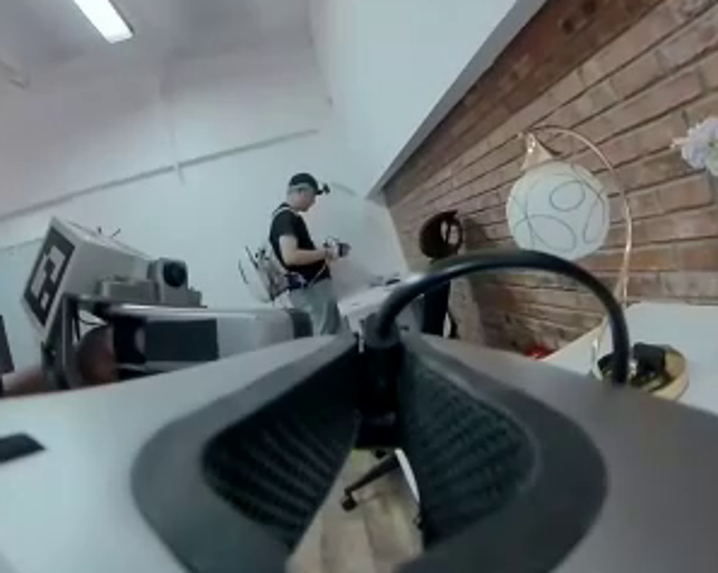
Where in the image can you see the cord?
(521,258)

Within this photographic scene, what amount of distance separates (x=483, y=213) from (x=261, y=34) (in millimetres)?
2807

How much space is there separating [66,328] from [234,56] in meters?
3.425

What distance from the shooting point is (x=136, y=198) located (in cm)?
277.6

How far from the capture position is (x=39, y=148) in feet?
8.593

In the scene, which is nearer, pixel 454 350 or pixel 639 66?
pixel 454 350

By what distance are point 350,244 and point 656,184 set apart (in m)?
2.430

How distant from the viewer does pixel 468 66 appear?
0.797 m

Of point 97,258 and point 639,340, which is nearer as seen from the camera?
point 97,258

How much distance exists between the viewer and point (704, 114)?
40.2cm

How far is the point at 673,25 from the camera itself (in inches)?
14.34

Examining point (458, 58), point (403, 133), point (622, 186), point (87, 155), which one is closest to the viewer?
point (622, 186)

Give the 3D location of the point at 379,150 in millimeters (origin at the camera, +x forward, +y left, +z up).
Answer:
(1911, -113, 743)

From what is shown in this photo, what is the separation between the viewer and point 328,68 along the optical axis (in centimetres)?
249.0

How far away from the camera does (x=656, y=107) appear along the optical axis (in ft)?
1.583

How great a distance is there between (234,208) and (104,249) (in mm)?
2864

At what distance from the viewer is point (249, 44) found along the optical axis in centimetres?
274.9

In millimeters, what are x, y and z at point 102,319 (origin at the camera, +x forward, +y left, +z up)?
(189, 142, -26)
